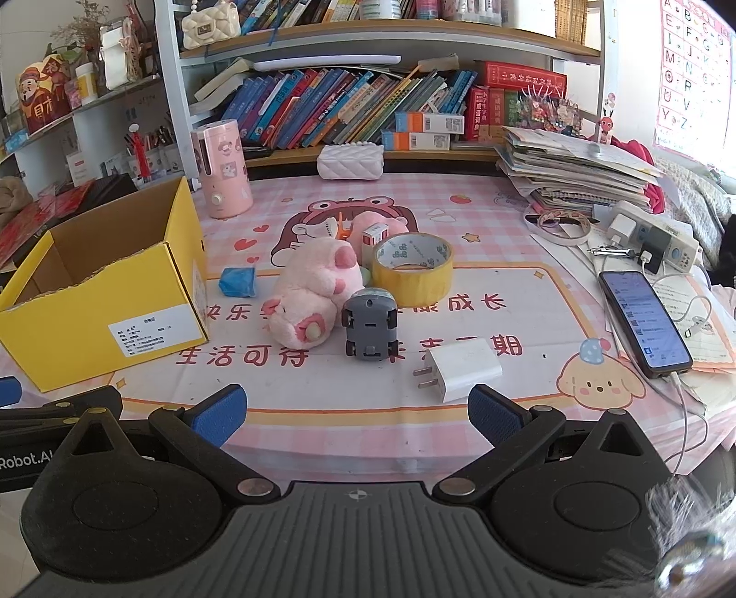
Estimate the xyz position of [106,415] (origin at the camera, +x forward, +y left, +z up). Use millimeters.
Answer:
(71, 67, -29)

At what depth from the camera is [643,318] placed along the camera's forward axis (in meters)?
0.28

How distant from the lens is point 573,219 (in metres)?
0.46

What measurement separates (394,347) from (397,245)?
14.6 cm

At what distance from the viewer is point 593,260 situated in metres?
0.38

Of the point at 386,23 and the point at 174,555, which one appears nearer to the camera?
the point at 174,555

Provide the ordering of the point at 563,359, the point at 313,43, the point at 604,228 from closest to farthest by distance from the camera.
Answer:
the point at 563,359 < the point at 604,228 < the point at 313,43

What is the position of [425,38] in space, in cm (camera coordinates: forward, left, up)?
(56.4, -14.9, 57.7)

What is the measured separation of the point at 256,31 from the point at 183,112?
233mm

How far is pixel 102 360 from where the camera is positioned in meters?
0.27

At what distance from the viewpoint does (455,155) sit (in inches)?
25.53

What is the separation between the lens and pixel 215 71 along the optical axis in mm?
737

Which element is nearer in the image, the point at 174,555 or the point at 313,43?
the point at 174,555

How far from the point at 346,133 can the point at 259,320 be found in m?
0.55

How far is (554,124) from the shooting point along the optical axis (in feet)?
1.91

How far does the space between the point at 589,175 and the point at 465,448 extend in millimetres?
477

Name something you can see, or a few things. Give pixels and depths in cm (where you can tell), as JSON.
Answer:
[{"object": "pink plush pig", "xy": [313, 295], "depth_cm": 28.3}, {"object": "white charger", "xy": [460, 368], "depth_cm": 24.6}, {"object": "pink can", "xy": [223, 168], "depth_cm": 49.0}, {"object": "phone", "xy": [644, 318], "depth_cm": 27.8}, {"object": "desk", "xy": [460, 414]}, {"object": "white quilted pouch", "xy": [351, 161], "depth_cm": 59.0}]

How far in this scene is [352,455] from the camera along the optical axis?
0.23m
